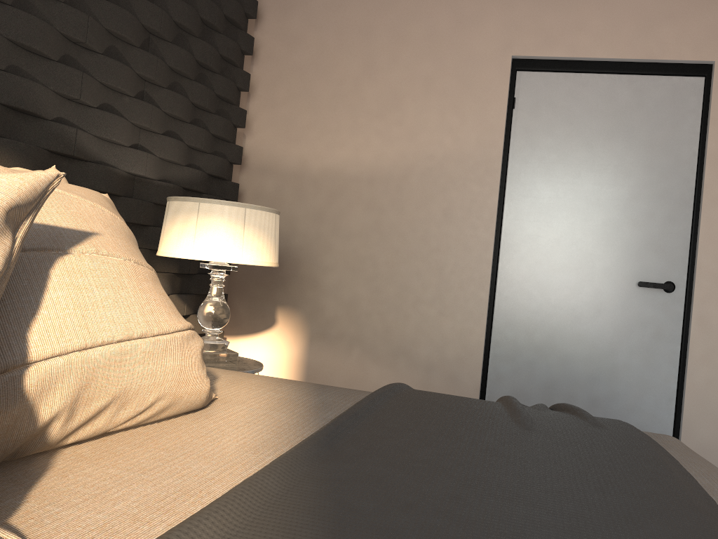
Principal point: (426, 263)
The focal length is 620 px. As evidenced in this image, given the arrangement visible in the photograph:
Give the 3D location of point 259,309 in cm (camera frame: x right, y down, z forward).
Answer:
(-94, 26, 346)

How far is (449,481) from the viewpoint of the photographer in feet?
2.71

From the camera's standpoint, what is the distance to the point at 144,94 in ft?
8.42

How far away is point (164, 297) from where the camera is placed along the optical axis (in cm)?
103

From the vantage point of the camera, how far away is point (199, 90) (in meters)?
2.89

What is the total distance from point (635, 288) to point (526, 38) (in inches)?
55.4

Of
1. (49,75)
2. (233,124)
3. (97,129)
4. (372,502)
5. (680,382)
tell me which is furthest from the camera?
(233,124)

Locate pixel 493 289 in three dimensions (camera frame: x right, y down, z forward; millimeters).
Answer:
(354, 138, 3251)

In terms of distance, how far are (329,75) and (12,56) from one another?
1740mm

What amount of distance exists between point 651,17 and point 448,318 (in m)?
1.84

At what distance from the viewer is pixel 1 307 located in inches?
30.0

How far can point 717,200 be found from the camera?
9.89 ft

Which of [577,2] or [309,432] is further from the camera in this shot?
[577,2]

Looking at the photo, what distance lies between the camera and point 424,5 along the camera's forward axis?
3.34m

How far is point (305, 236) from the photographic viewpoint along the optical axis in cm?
342

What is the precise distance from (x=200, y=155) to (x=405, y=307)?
4.19 feet

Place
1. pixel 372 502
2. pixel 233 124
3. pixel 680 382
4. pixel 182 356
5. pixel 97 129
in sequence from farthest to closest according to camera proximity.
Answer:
pixel 233 124 → pixel 680 382 → pixel 97 129 → pixel 182 356 → pixel 372 502

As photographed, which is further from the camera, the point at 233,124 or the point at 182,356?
the point at 233,124

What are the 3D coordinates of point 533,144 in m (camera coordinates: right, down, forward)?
(0.56, -0.63, 3.25)

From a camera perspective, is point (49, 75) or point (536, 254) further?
point (536, 254)

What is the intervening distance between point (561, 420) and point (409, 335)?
1992 mm

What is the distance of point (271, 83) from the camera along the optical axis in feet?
11.5

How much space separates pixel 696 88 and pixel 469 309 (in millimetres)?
1600
